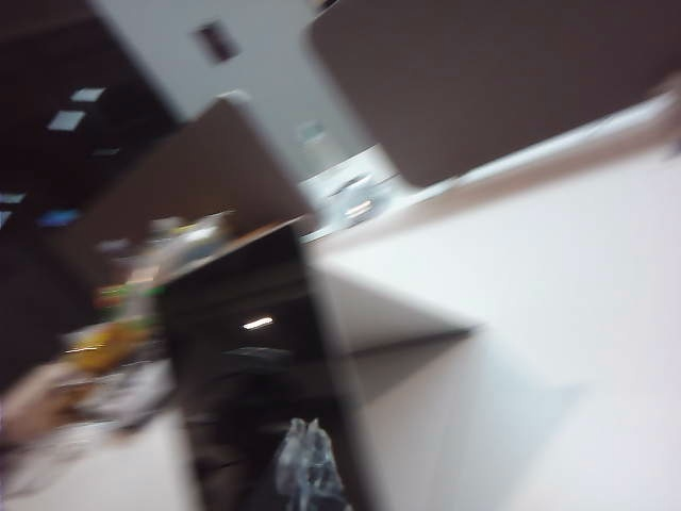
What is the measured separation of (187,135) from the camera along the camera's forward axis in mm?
956

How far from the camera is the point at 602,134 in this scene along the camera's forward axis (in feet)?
2.096

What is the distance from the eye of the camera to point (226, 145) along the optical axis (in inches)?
36.78

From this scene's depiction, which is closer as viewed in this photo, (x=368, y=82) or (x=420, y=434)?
(x=420, y=434)

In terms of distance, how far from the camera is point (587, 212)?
499 mm

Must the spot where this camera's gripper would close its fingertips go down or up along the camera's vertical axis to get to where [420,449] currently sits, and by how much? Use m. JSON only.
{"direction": "down", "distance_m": 0.110}

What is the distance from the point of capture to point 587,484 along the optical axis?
0.871 ft

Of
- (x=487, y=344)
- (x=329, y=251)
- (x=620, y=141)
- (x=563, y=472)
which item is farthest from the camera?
(x=329, y=251)

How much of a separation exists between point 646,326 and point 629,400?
6.4 cm

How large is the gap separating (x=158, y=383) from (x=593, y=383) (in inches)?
24.31

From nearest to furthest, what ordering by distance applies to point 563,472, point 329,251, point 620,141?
point 563,472 → point 620,141 → point 329,251

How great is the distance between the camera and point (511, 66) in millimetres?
636

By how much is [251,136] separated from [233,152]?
2.27 inches

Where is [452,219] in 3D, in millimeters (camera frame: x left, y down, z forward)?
(-154, -50, 703)

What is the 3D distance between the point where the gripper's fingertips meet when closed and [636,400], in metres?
0.270

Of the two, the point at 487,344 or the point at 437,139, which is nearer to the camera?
the point at 487,344

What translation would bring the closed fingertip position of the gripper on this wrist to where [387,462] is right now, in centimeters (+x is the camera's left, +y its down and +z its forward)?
(-4.1, 12.4, 27.9)

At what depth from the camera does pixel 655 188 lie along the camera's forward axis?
1.513 ft

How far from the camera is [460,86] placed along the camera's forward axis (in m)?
0.680

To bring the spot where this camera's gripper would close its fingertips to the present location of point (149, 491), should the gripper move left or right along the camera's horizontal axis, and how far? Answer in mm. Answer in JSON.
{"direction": "left", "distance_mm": 221}

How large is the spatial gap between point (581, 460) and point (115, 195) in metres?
1.125

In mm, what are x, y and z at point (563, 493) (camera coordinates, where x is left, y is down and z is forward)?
(-120, 133, 270)

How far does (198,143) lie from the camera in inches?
37.63

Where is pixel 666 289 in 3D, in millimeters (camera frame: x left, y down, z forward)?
(-229, 25, 348)

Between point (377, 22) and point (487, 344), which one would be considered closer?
point (487, 344)

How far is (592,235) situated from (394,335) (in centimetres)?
21.1

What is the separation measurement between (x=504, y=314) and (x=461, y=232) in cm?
22.6
